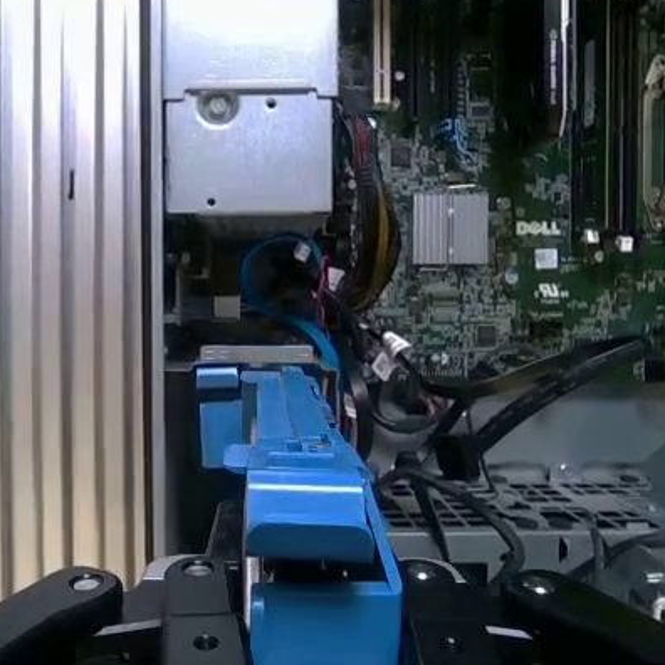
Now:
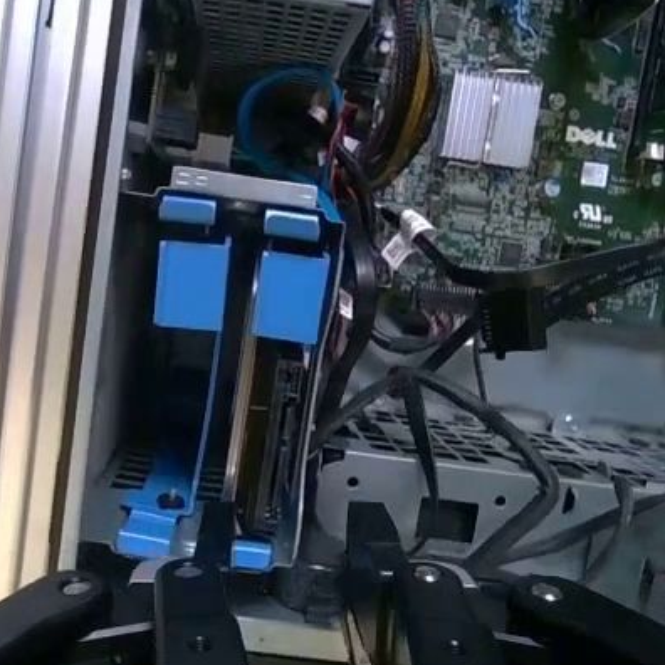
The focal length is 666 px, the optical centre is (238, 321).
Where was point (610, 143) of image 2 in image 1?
[554, 230]
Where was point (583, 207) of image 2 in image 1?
[541, 287]
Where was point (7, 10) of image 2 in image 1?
[36, 193]
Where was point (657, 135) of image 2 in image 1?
[590, 223]
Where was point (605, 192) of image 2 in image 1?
[558, 271]
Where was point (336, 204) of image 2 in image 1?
[329, 334]
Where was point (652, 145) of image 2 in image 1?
[588, 231]
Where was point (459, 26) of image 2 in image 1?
[411, 154]
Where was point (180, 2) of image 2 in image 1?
[187, 218]
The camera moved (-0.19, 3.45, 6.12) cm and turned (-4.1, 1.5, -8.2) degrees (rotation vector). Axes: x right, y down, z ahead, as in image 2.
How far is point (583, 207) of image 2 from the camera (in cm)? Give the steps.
In image 1: (541, 287)
Lens distortion: small
Corrected for the turn = (541, 287) rotated by (4.1, -1.5, 8.2) degrees = (526, 282)
Disparity in y = 282 - 207 = 75 px
Pixels from centre = 282 - 321 = -39 px
Depth = (focal length * move down - pixels from centre * move ahead) / disparity = (666 * 3.45 - (-39) * 6.12) / 75 = (2297.7 - (-238.68)) / 75 = 2536.38 / 75 = 33.8 cm
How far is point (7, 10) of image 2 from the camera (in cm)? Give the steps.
In image 1: (36, 193)
Lens distortion: small
Corrected for the turn = (36, 193) rotated by (4.1, -1.5, 8.2) degrees = (37, 112)
Disparity in y = 112 - 10 = 102 px
Pixels from centre = 112 - 321 = -209 px
Depth = (focal length * move down - pixels from centre * move ahead) / disparity = (666 * 3.45 - (-209) * 6.12) / 102 = (2297.7 - (-1279.08)) / 102 = 3576.78 / 102 = 35.1 cm
